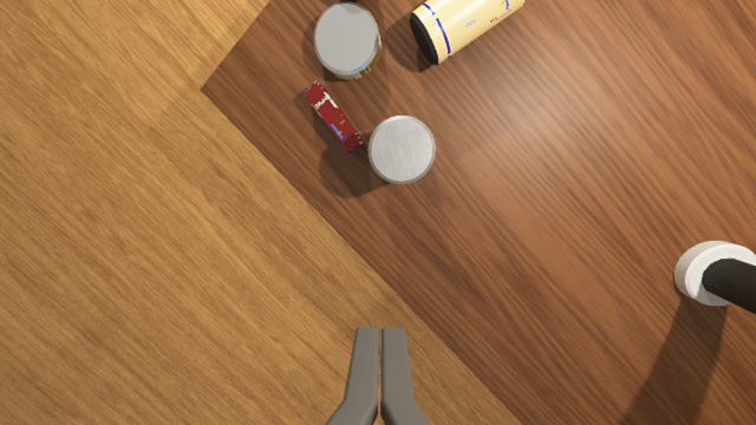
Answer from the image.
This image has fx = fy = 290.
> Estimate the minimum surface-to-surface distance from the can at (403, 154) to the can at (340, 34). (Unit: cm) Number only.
7.9
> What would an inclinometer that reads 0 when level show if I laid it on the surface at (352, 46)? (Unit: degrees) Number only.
0
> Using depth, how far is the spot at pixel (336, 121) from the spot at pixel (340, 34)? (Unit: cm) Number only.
10.4
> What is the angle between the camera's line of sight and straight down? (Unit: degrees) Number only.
13
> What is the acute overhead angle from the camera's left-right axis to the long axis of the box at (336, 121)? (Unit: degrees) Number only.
52
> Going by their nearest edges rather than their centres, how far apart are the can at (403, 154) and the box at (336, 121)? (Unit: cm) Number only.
2.0
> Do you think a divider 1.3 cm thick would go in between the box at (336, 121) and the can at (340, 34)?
yes
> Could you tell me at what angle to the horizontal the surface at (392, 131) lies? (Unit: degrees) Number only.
0
